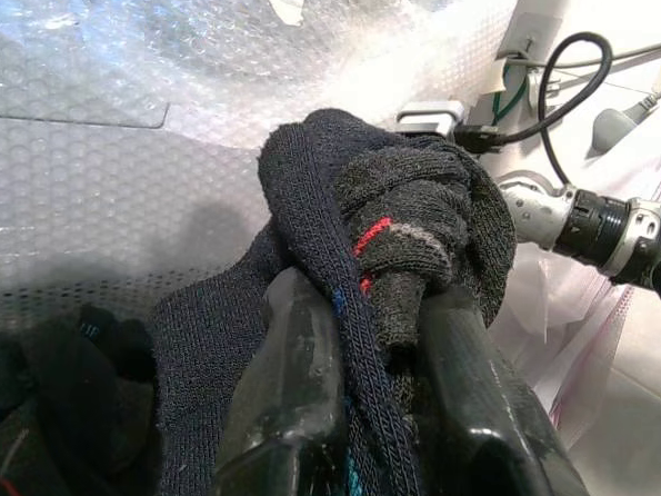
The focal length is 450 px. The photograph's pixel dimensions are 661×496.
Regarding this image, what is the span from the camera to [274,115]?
0.30 meters

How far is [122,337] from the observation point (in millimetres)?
259

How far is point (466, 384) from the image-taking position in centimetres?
6.1

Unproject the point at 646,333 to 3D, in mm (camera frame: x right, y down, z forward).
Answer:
(335, 90, 483)

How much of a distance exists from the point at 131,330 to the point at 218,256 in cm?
9.5

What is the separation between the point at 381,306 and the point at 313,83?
0.889 ft

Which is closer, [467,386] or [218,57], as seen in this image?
[467,386]

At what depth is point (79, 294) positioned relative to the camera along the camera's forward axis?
0.961ft

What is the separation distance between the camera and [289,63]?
0.961 feet

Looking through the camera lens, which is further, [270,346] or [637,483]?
[637,483]

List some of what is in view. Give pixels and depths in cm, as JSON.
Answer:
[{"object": "dark sock", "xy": [411, 215], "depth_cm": 8.6}]

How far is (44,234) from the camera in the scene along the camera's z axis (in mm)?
256

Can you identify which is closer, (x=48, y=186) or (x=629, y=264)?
(x=48, y=186)

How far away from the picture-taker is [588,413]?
1.709ft

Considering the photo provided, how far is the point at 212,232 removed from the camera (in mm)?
329

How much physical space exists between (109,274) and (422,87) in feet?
0.97

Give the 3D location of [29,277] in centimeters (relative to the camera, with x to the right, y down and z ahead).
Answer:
(-17.9, 1.8, 26.7)

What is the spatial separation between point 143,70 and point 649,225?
319 millimetres
